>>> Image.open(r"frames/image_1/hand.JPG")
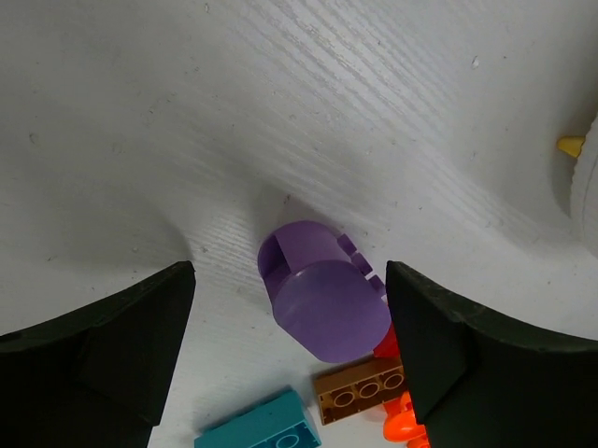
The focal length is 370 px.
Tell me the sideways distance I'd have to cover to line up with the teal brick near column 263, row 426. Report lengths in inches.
0.6in left
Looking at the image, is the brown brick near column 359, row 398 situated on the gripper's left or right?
Right
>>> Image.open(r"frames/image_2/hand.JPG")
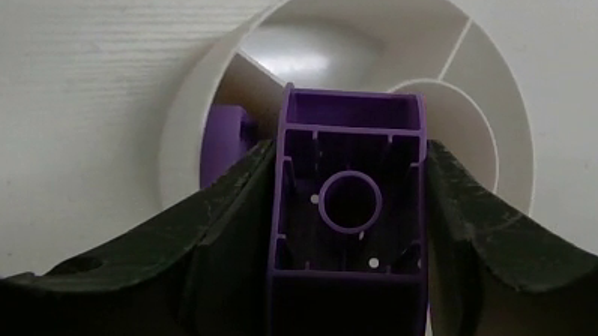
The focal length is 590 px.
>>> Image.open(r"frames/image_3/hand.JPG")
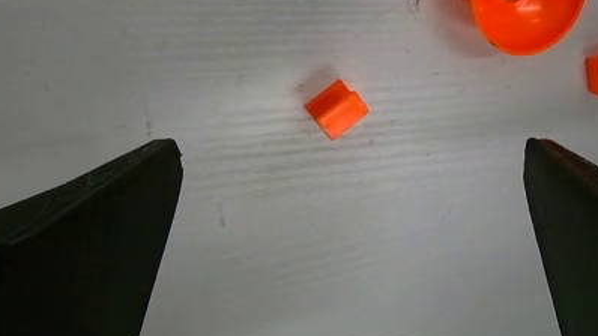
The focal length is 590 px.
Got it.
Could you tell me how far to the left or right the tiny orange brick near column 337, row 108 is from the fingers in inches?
0.2in left
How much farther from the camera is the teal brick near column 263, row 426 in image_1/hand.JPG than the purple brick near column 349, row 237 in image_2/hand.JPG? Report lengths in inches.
3.0in
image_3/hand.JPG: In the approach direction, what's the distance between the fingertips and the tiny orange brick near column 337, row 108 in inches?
1.3in
